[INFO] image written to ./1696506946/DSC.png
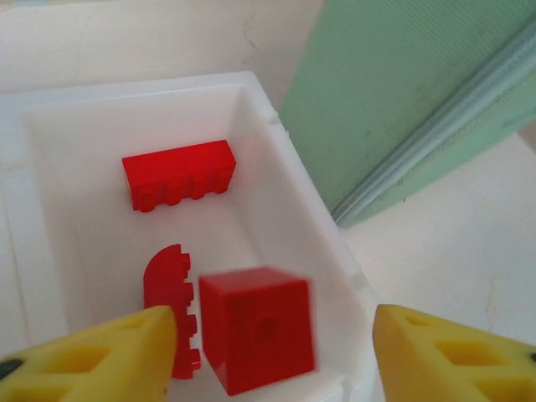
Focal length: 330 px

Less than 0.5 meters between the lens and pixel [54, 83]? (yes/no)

Yes.

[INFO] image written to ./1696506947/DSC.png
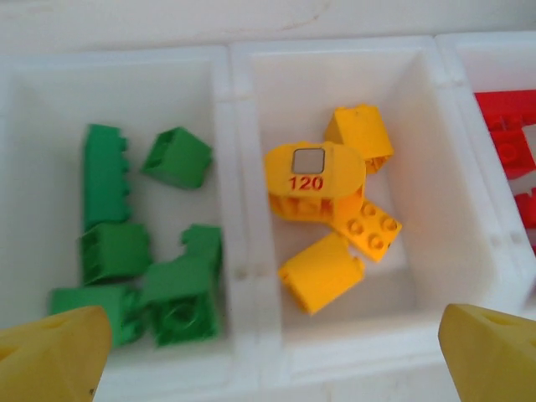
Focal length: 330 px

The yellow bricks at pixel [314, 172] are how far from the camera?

0.187 meters.

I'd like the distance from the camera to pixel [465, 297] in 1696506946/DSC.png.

0.249 meters.

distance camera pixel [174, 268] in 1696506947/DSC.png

0.164 meters.

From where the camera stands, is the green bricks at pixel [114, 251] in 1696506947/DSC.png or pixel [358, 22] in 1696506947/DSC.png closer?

The green bricks at pixel [114, 251] in 1696506947/DSC.png.

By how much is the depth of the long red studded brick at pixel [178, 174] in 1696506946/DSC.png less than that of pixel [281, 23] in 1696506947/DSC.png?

0.107 meters.

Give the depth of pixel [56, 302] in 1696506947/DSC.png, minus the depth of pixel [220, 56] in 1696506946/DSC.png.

-0.122 meters.

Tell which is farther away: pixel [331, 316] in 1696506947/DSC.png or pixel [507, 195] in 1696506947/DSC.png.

Pixel [331, 316] in 1696506947/DSC.png.

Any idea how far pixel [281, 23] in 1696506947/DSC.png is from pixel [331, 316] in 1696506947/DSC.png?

0.252 meters.

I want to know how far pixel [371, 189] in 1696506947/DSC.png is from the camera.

0.238 meters.

